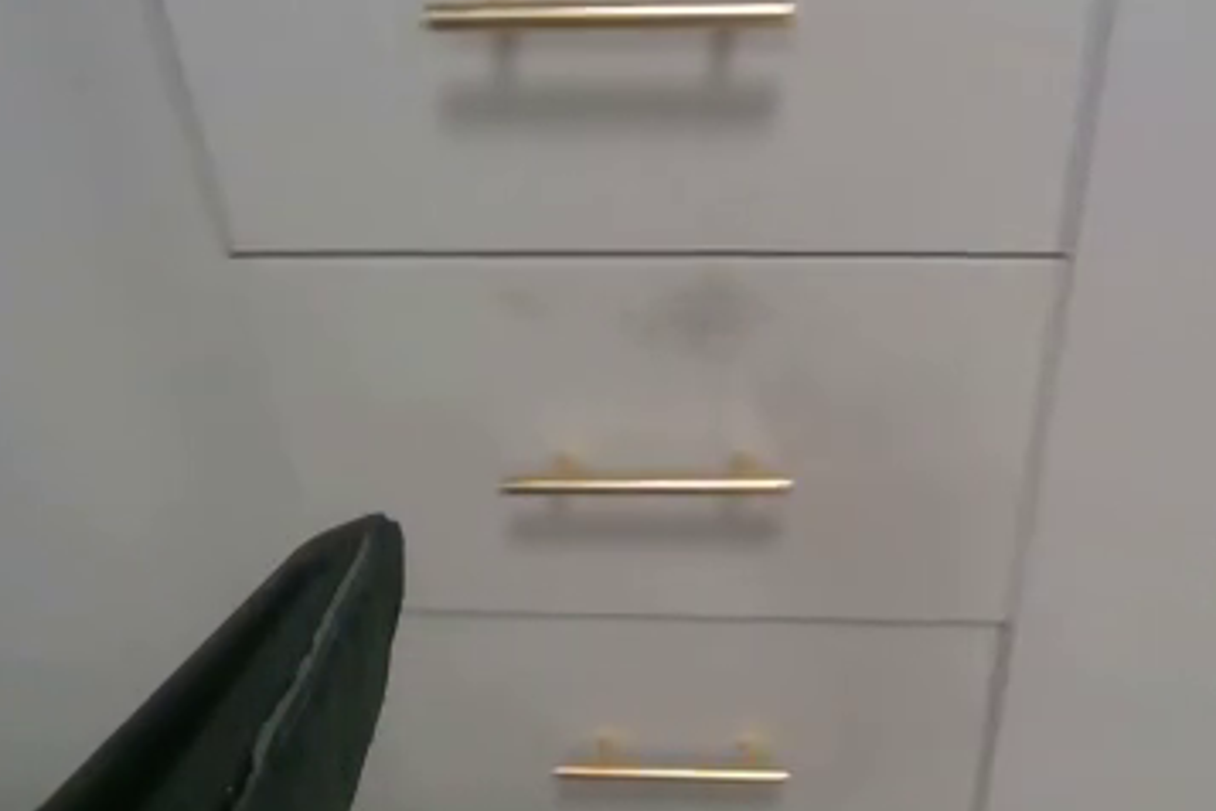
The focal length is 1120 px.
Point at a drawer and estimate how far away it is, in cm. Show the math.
Location: (860, 131)
Opposite edges: (195, 105), (1078, 105)
Span in pixels = 1078 − 195 = 883 px
Actual span ≈ 39.6 cm
Distance = focal length × actual span / span in pixels = 1120 × 39.6 / 883 = 50.2 cm
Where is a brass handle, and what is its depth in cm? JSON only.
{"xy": [608, 764], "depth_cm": 76.9}
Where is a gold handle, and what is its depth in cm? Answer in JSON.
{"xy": [451, 15], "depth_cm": 46.3}
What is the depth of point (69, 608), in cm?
71.1
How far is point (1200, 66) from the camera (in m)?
0.472
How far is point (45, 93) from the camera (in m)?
0.504
